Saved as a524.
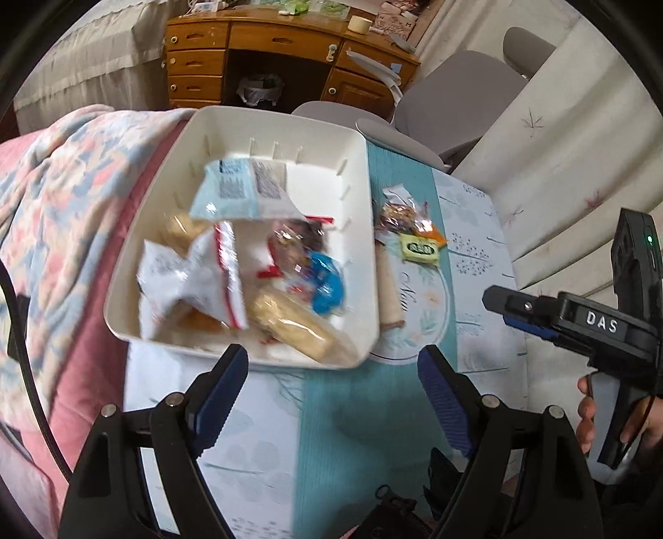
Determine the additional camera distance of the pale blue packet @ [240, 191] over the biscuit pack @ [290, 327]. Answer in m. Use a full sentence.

Depth-wise, the pale blue packet @ [240, 191] exceeds the biscuit pack @ [290, 327] by 0.056m.

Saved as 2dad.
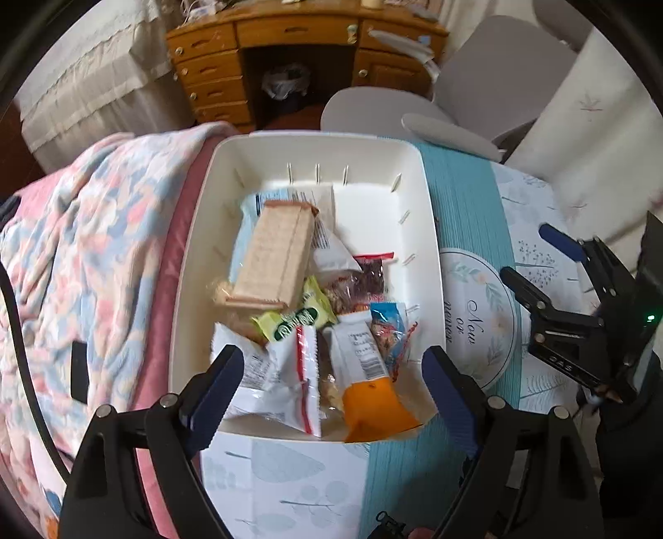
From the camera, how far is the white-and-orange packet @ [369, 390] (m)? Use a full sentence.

The z-distance from the camera to the white-and-orange packet @ [369, 390] is 0.170m.

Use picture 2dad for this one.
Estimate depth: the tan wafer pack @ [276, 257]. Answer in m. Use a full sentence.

The scene depth at the tan wafer pack @ [276, 257] is 0.226m.

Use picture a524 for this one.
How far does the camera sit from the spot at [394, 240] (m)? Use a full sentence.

Measured from the camera, the spot at [394, 240] is 0.378m away.

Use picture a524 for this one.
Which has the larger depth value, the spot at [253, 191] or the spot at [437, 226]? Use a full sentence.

As for the spot at [253, 191] and the spot at [437, 226], the farther away is the spot at [437, 226].

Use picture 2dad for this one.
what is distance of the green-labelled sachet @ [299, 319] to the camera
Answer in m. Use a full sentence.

The camera's distance to the green-labelled sachet @ [299, 319] comes out to 0.225m.

